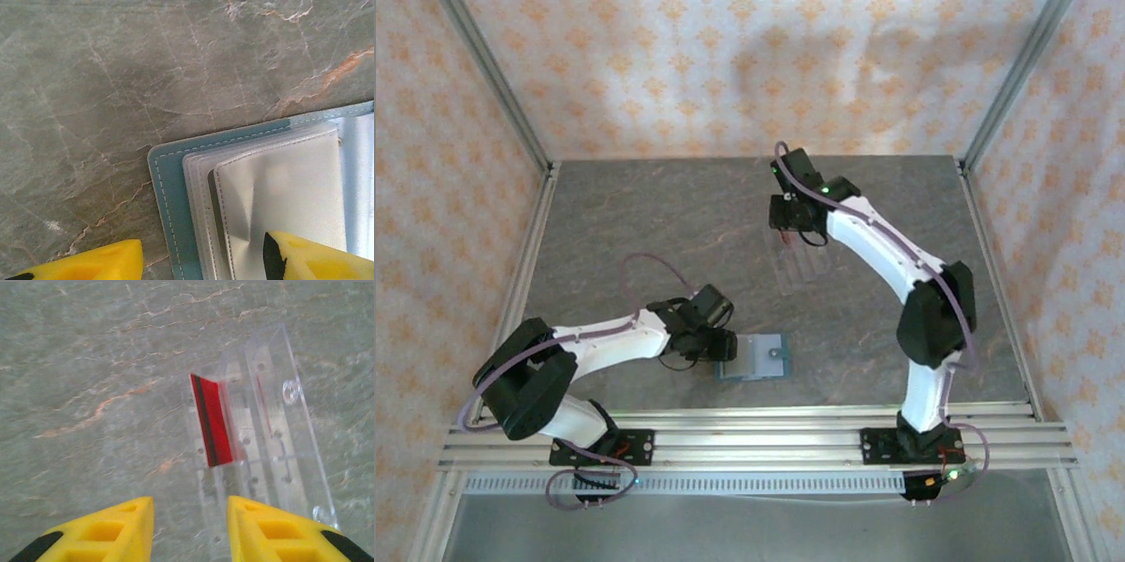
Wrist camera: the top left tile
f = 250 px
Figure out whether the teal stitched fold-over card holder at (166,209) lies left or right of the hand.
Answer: Left
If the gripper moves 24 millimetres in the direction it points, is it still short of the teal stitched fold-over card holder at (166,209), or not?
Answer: No
